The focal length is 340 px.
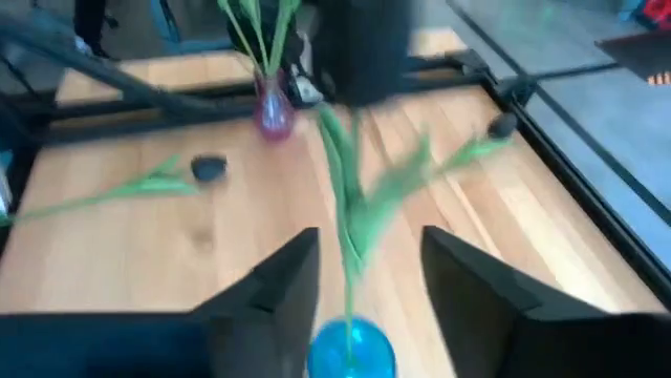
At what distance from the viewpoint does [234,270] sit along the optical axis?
39.1 cm

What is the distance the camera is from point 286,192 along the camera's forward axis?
1.508 ft

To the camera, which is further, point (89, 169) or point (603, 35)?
point (603, 35)

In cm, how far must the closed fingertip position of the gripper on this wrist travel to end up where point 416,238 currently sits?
32.9

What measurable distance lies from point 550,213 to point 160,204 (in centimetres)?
51.6

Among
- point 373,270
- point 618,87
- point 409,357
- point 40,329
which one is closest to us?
point 40,329

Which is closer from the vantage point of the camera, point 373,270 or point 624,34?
point 373,270

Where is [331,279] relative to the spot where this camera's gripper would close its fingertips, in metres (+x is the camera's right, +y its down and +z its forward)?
(-0.014, 0.089, 0.278)

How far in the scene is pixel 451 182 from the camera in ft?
1.564

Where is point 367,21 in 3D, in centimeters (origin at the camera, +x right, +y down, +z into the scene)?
(1.2, -6.0, 12.5)

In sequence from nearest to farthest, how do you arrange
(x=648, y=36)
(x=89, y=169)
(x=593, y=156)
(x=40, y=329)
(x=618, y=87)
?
(x=40, y=329), (x=89, y=169), (x=593, y=156), (x=618, y=87), (x=648, y=36)

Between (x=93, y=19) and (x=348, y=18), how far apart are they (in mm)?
2351

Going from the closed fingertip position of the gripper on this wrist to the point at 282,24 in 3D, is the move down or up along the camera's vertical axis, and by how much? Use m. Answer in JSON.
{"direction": "up", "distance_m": 0.210}

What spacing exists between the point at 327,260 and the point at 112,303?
239 mm

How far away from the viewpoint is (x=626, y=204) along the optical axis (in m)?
1.538

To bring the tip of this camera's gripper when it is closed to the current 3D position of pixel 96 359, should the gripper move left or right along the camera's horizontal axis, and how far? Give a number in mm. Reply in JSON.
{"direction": "left", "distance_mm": 35}

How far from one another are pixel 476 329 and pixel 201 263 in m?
0.378

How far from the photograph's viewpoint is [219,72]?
614mm

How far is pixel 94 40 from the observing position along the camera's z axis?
1.873 metres

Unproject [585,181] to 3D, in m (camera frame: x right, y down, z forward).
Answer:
(0.347, -0.006, 0.465)

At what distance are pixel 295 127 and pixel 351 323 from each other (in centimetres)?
33.9

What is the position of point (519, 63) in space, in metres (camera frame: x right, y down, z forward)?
(1.188, -0.782, 2.164)

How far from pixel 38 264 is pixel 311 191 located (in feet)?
1.087

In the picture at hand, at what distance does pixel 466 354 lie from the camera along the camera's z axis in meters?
0.077

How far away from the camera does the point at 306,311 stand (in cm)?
8.1

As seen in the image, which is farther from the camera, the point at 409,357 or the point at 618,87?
the point at 618,87

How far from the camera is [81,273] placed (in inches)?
15.13
